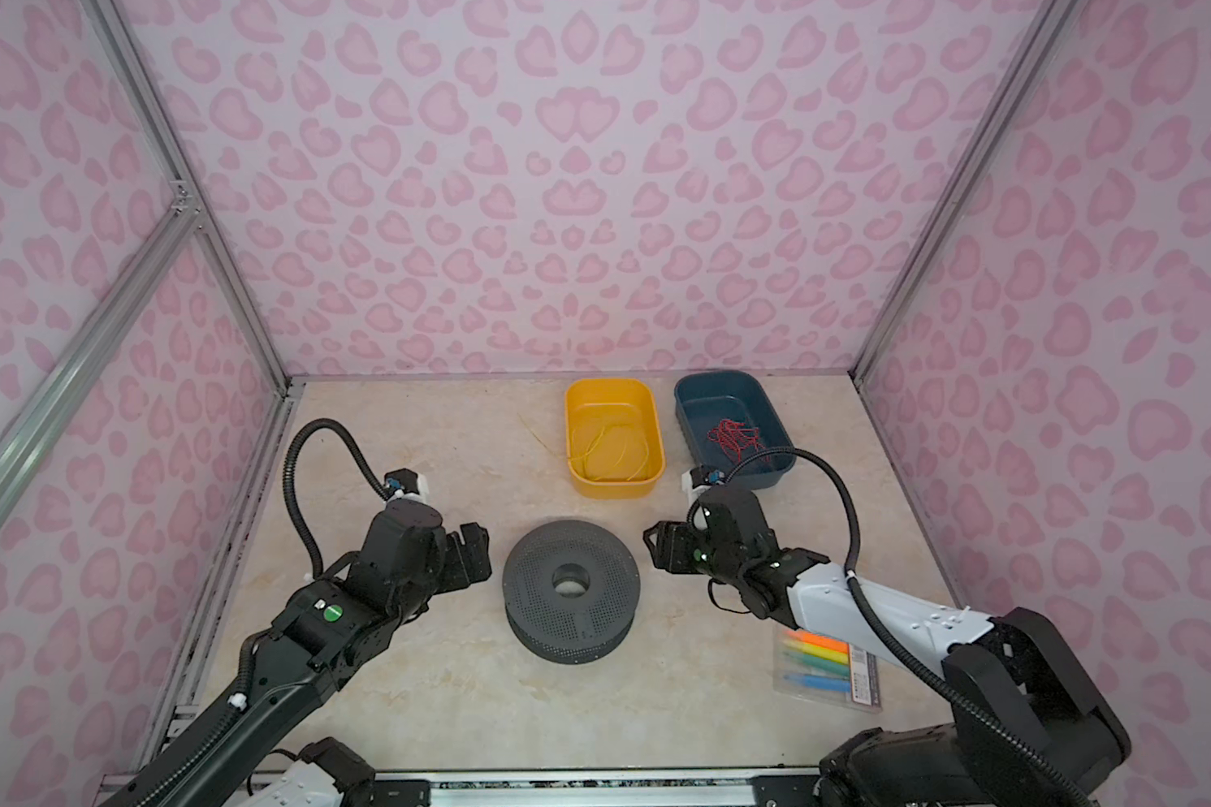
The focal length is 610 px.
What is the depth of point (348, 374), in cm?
126.0
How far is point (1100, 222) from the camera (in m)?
0.745
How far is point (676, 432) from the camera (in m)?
1.143
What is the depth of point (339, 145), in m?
0.914
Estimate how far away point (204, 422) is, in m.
1.021
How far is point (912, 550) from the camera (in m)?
0.982
